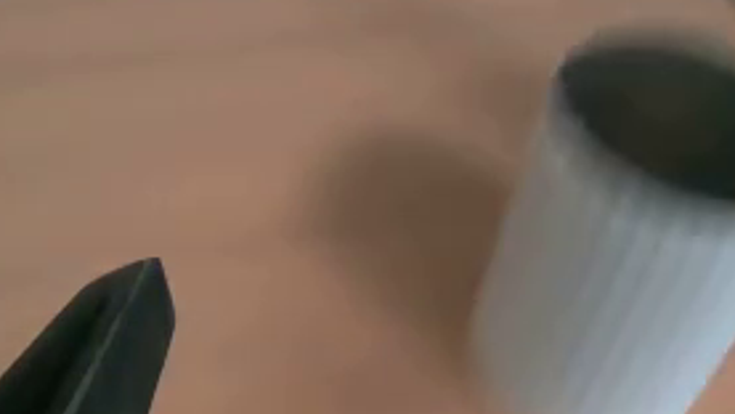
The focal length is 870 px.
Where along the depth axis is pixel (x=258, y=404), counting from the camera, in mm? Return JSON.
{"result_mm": 512}
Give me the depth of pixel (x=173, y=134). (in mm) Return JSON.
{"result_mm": 680}
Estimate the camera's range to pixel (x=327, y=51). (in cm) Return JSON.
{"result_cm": 78.3}
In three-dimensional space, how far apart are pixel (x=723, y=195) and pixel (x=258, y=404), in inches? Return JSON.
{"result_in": 11.3}
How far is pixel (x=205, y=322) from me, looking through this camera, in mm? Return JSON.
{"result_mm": 553}
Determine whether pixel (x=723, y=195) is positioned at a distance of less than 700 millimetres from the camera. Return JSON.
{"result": true}
